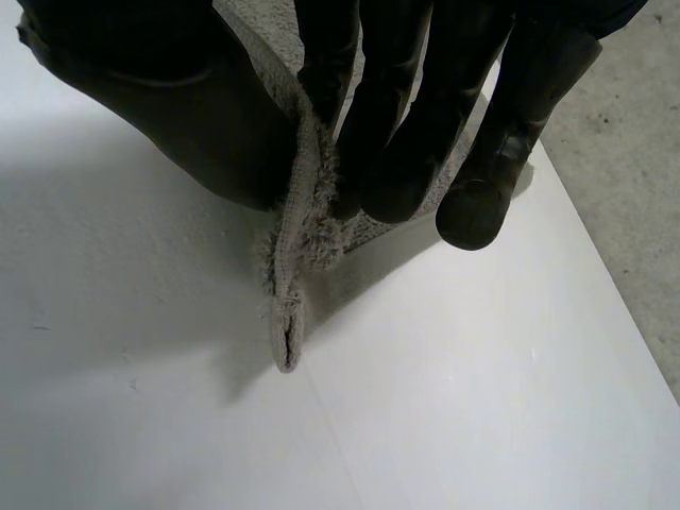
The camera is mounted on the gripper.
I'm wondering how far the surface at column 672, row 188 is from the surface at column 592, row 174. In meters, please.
approx. 0.09m
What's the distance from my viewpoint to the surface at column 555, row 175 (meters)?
approx. 0.55m
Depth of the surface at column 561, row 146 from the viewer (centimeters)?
approx. 57cm
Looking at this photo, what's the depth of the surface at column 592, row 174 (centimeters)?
approx. 55cm
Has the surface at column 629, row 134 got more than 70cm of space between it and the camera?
no
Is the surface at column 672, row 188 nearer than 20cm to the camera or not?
no
